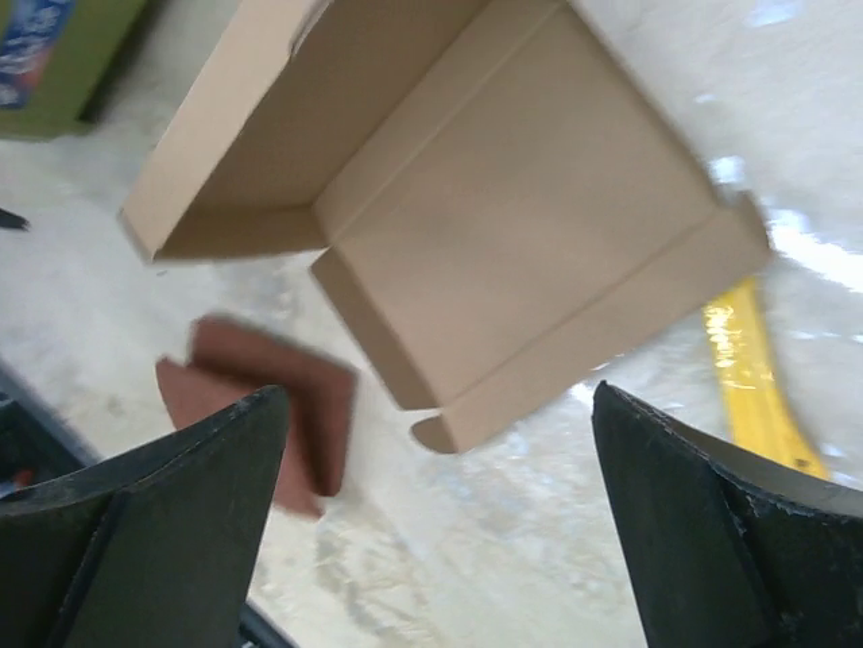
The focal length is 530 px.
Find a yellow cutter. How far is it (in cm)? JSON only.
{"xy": [765, 431], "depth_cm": 24.2}
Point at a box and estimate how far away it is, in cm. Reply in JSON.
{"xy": [514, 219], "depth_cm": 29.1}
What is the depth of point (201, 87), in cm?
20.5
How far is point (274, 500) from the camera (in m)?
0.39
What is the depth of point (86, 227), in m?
0.48
